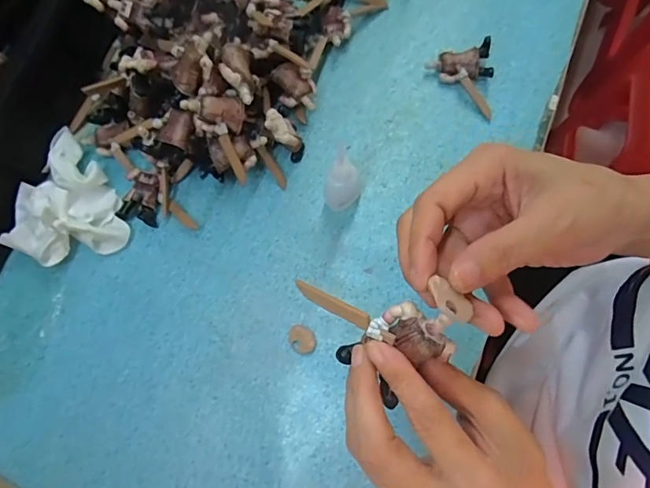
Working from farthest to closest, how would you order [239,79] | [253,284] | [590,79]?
[590,79]
[253,284]
[239,79]

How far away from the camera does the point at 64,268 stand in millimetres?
402

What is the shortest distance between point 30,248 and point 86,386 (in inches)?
5.05

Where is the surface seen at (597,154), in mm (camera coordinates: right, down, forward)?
(738, -242, 1225)

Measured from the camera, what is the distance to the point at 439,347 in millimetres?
200

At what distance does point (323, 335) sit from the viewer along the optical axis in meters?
0.374

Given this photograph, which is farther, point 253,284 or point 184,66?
point 253,284

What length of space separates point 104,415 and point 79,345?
6.3cm

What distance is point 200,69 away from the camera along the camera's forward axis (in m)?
0.350

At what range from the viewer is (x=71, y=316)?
1.289 ft

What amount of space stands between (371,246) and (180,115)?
7.66 inches

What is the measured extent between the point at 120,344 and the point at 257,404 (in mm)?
129

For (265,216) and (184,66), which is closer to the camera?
(184,66)

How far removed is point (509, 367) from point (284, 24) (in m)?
0.390

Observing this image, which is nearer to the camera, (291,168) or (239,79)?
(239,79)

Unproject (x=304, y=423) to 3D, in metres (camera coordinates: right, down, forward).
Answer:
(-0.016, 0.139, 0.351)

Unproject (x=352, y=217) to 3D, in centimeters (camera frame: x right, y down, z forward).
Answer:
(2.4, -2.4, 40.4)

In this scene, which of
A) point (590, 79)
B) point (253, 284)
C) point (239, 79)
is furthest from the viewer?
point (590, 79)

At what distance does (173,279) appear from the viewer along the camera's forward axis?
1.297 ft

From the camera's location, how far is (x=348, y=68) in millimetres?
451

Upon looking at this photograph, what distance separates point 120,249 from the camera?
1.323ft

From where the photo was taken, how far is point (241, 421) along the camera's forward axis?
35.8cm

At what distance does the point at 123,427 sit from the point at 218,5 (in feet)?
1.167
